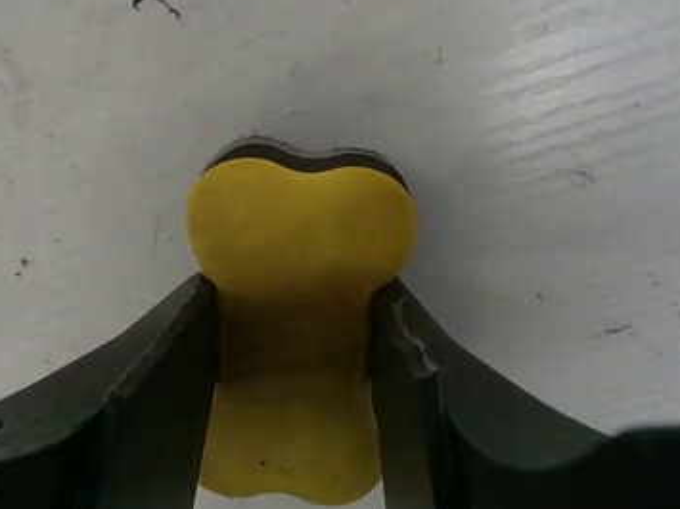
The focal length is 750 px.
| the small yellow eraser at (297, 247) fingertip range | 2.1 centimetres |
